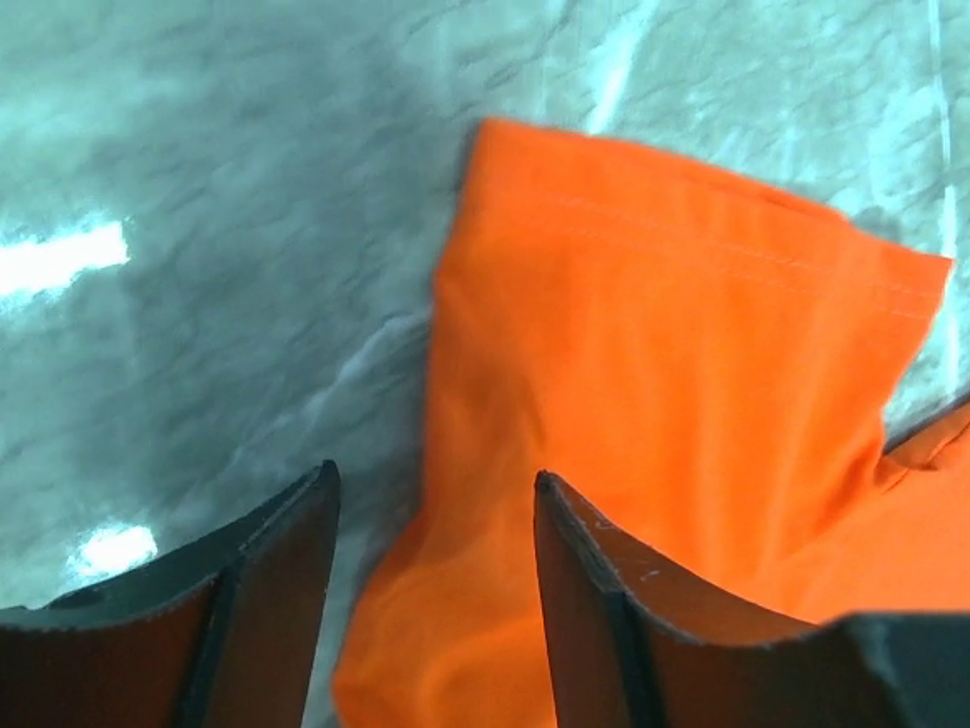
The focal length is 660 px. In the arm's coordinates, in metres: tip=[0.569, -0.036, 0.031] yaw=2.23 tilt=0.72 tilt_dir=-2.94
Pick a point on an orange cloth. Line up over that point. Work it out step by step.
Orange cloth: pixel (669, 333)
Going straight down, the gripper lands at: (426, 474)
Gap right in the image ≈ 0.068 m
Gap up in the image ≈ 0.031 m
Image right, in the arm's axes = (cos(yaw), sin(yaw)) = (cos(2.23), sin(2.23)) = (-0.612, 0.790)
Image up, in the arm's axes = (-sin(yaw), cos(yaw)) = (-0.790, -0.612)
Move = gap right * image right + gap up * image up = 0.068 * (-0.612, 0.790) + 0.031 * (-0.790, -0.612) = (-0.066, 0.035) m
New position = tip + move = (0.569, -0.036) + (-0.066, 0.035) = (0.503, -0.001) m
Length of the move = sqrt((-0.066)^2 + 0.035^2) = 0.075 m
Lined up before the move (within 0.02 m)? 0.075 >= 0.02, so no
